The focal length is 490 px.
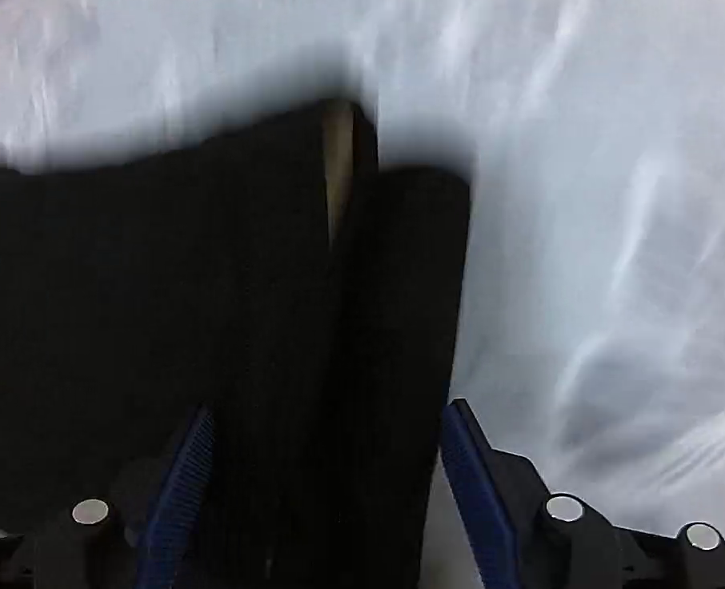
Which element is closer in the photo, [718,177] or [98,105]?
[718,177]

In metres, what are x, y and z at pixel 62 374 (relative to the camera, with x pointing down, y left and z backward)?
(0.035, 0.129, -0.185)

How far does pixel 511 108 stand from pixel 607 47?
57 mm

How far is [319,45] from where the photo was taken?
0.24 meters

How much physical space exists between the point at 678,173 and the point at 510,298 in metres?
0.08

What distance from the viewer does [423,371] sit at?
13.6cm

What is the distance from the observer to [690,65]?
0.16 m

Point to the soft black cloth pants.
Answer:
(199, 360)

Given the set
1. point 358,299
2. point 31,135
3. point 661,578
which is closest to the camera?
point 661,578

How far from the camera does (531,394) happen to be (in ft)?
0.49

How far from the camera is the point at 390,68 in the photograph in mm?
218

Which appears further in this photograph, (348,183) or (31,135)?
(31,135)

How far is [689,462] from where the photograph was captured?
0.400 ft

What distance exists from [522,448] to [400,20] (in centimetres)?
20.9

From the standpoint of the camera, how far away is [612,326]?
147 mm

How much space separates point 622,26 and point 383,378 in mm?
190

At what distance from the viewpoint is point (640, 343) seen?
142 millimetres

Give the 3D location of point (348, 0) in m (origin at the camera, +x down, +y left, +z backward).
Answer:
(-0.168, 0.006, -0.249)
